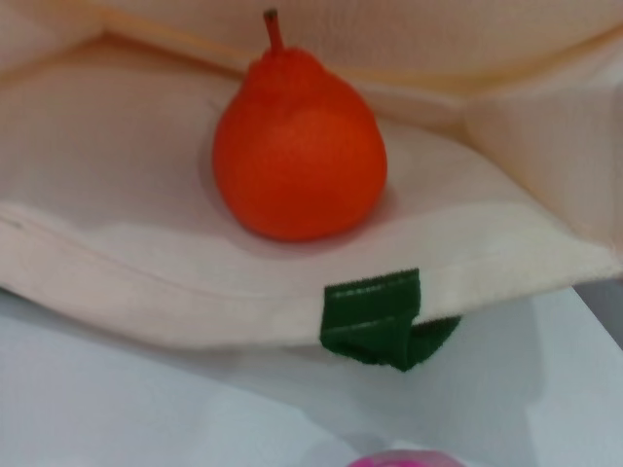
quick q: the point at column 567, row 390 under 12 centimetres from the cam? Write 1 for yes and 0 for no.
0
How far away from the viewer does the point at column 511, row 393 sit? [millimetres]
approximately 275 millimetres
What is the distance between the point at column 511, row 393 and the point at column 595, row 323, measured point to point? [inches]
approximately 3.3 inches
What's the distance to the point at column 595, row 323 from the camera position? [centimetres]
approximately 32.6 centimetres
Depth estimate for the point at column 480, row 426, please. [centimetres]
approximately 25.8 centimetres
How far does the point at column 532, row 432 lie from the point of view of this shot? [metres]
approximately 0.264 metres
